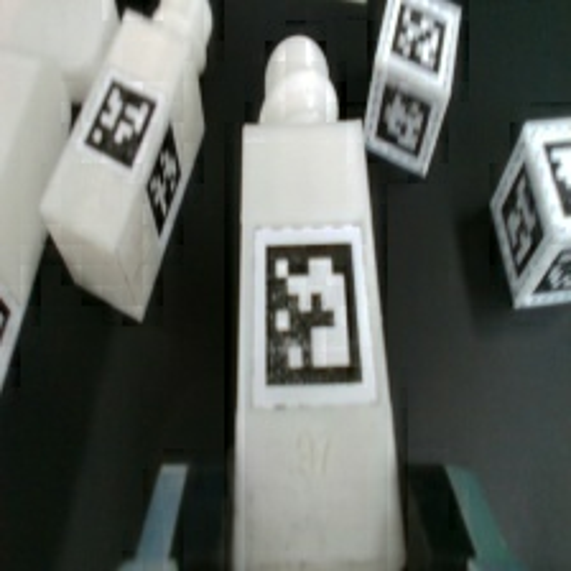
**The black-and-white square tag at (121,126) — how wide is it in reality? Answer in metres.**
0.018 m

**How far from the camera would you say the black-and-white square tag at (121,126) is?
1. 0.150 m
2. 0.222 m**
1. 0.150 m

